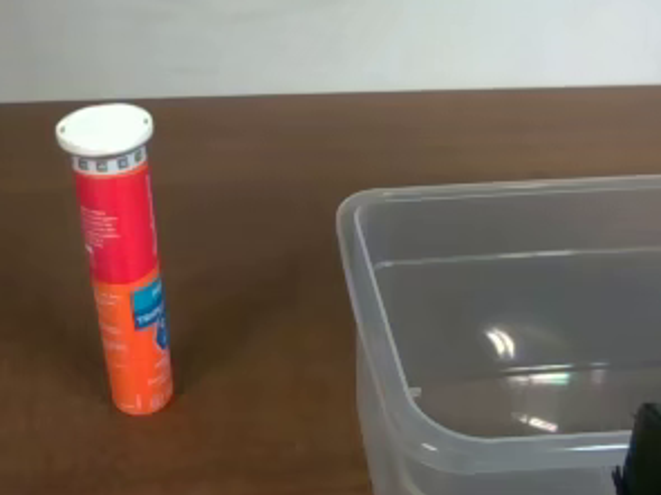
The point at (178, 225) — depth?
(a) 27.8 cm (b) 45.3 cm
(b) 45.3 cm
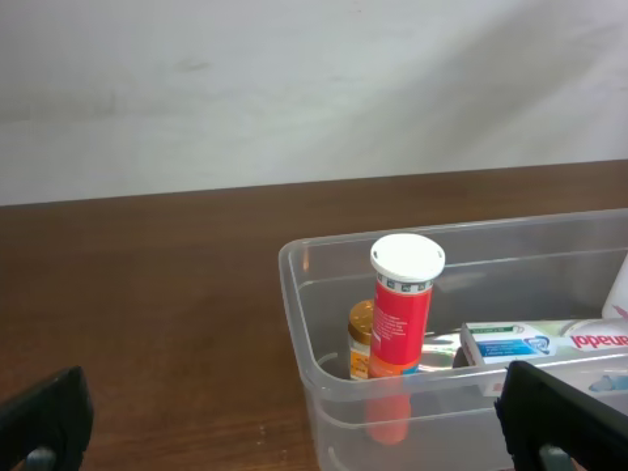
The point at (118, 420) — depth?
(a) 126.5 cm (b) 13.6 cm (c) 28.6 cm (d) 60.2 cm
(c) 28.6 cm
